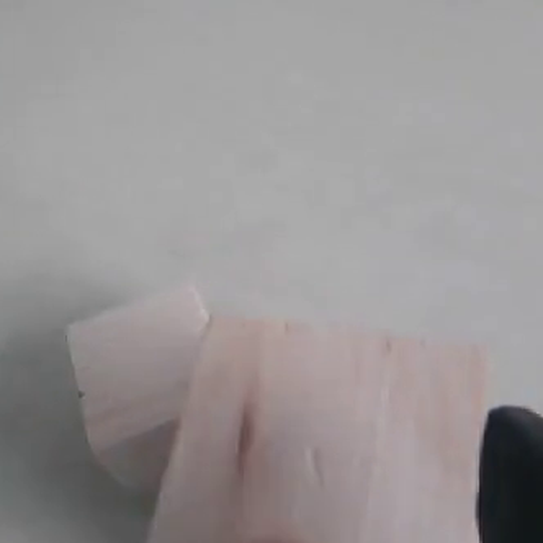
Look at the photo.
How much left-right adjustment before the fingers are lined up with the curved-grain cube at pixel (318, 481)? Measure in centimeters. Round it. Right: 2 cm.
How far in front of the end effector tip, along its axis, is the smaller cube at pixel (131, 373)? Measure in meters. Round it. 0.14 m.
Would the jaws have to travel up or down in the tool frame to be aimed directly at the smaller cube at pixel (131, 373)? Down.
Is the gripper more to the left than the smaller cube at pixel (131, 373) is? No.
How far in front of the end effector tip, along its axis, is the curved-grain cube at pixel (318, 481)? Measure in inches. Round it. 1 in.
